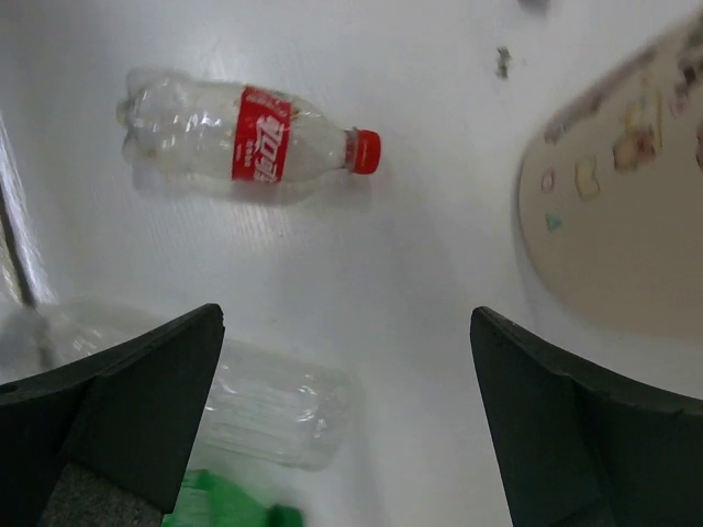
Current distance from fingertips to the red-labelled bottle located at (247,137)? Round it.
around 15 cm
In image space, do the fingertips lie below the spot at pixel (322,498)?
no
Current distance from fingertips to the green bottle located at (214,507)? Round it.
around 17 cm
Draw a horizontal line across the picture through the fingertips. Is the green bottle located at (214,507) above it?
no
